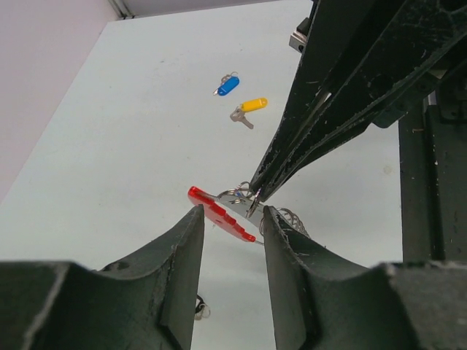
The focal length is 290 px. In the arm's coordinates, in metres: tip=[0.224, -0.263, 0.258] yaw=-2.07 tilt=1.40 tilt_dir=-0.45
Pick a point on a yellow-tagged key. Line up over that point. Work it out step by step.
Yellow-tagged key: pixel (252, 106)
Going straight down, the gripper lands at: (287, 284)
Gap right in the image ≈ -0.035 m
Gap up in the image ≈ 0.298 m
Image right, in the arm's axes = (cos(yaw), sin(yaw)) = (cos(-2.07), sin(-2.07)) = (-0.479, -0.878)
Image up, in the arm's axes = (-sin(yaw), cos(yaw)) = (0.878, -0.479)
Move = gap right * image right + gap up * image up = -0.035 * (-0.479, -0.878) + 0.298 * (0.878, -0.479) = (0.278, -0.112) m
Target = tip + move = (0.224, -0.263) + (0.278, -0.112) = (0.502, -0.375) m
Length of the move = sqrt(0.278^2 + (-0.112)^2) = 0.300 m
Lined up before the move (within 0.02 m)? 0.300 >= 0.02, so no
